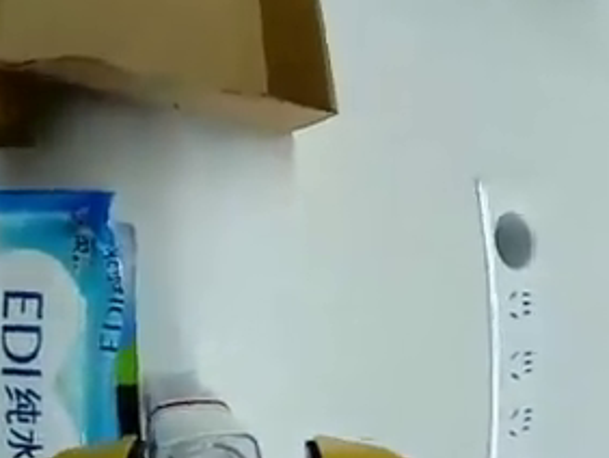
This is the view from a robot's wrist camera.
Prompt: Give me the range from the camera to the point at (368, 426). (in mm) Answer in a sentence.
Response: Looking through the camera, the point at (368, 426) is about 242 millimeters away.

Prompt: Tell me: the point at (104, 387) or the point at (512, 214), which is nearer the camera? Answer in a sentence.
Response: Of the point at (104, 387) and the point at (512, 214), the shallower in depth is the point at (104, 387).

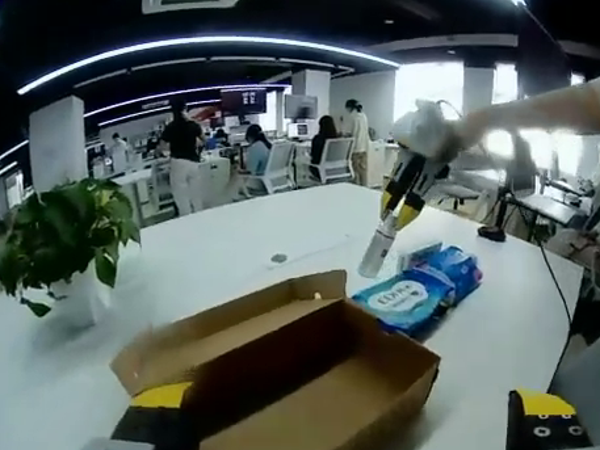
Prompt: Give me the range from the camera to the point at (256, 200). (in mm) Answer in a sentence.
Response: Looking through the camera, the point at (256, 200) is about 1189 millimeters away.

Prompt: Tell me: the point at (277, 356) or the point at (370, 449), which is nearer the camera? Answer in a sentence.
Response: Of the point at (277, 356) and the point at (370, 449), the shallower in depth is the point at (370, 449).

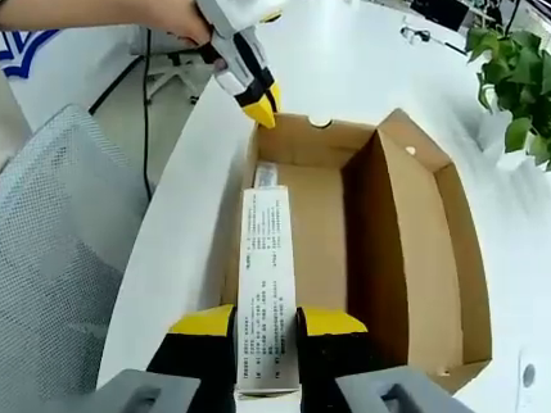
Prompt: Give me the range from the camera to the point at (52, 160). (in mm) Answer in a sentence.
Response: Looking through the camera, the point at (52, 160) is about 208 millimeters away.

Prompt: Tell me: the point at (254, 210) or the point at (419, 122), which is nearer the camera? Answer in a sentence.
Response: Of the point at (254, 210) and the point at (419, 122), the shallower in depth is the point at (254, 210).

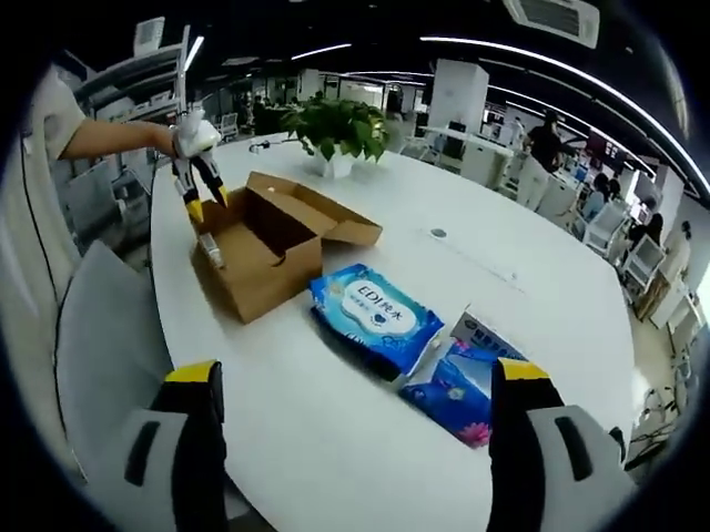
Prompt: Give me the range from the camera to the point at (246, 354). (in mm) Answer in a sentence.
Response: Looking through the camera, the point at (246, 354) is about 275 millimeters away.

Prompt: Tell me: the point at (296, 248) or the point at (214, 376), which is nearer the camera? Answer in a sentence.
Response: Of the point at (296, 248) and the point at (214, 376), the shallower in depth is the point at (214, 376).

